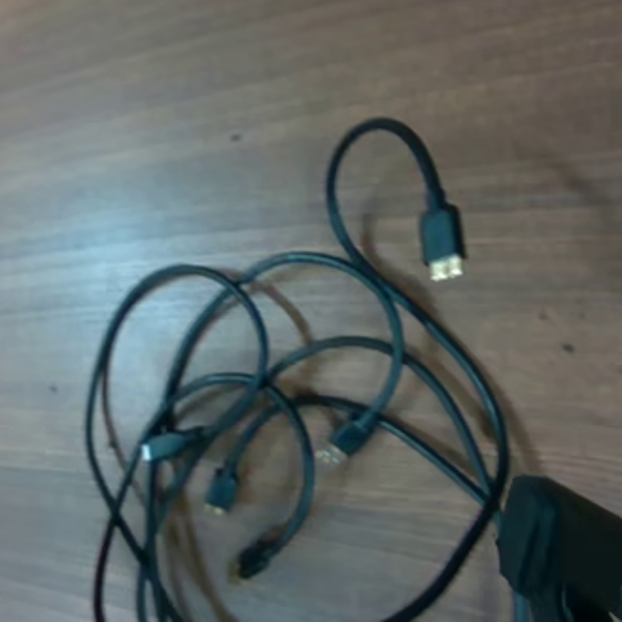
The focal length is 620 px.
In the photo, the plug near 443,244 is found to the right of the gripper.
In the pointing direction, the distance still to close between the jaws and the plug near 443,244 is 0.211 meters.
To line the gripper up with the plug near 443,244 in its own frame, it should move 0.108 meters right and 0.038 meters down.
